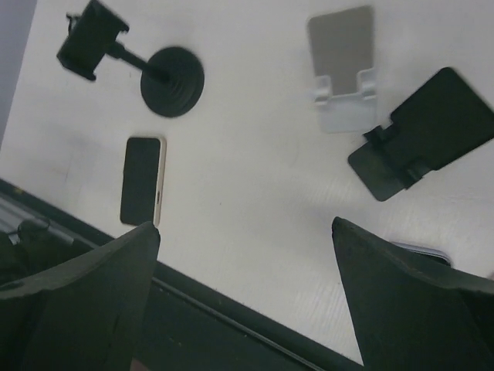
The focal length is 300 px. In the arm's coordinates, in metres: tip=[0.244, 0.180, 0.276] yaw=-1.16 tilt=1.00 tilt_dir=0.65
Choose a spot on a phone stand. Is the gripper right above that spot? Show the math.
Phone stand: at (172, 79)
Where the gripper would land: (319, 216)
Offset right in the image ≈ -0.216 m
Offset up in the image ≈ 0.213 m
Image right, in the arm's axes = (cos(yaw), sin(yaw)) = (cos(-1.16), sin(-1.16)) = (0.399, -0.917)
Image up, in the arm's axes = (-sin(yaw), cos(yaw)) = (0.917, 0.399)
Move = offset right * image right + offset up * image up = -0.216 * (0.399, -0.917) + 0.213 * (0.917, 0.399) = (0.109, 0.283) m
New position = tip + move = (0.244, 0.180) + (0.109, 0.283) = (0.353, 0.463) m
Distance to move = sqrt(0.109^2 + 0.283^2) = 0.303 m
Lined up (within 0.02 m)? 0.303 >= 0.02, so no
